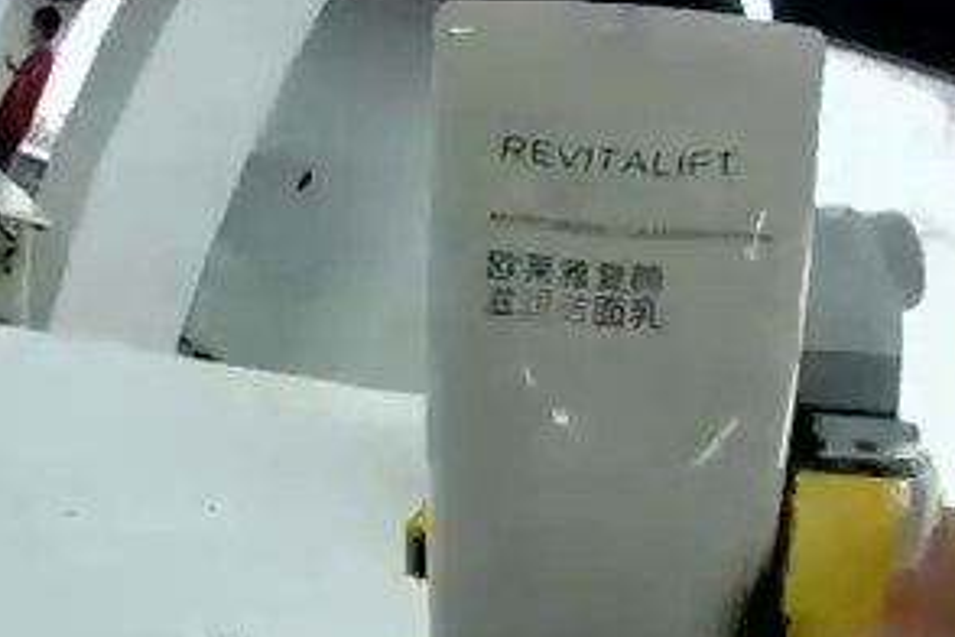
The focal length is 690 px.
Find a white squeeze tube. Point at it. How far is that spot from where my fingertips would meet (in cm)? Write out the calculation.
Where the fingertips would meet: at (557, 620), depth ~ 12.4 cm
White squeeze tube: at (622, 173), depth ~ 7.1 cm
Forward = object depth - fingertip depth = 7.1 - 12.4 = -5.3 cm
Right of the fingertips ~ 0.8 cm
Down from the fingertips ~ -7.0 cm
Distance = sqrt(forward**2 + right**2 + down**2) = sqrt((-5.3)**2 + 0.8**2 + (-7.0)**2) = 8.8 cm
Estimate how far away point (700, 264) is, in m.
0.072
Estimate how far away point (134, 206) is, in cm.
235.3
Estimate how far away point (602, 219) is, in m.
0.072
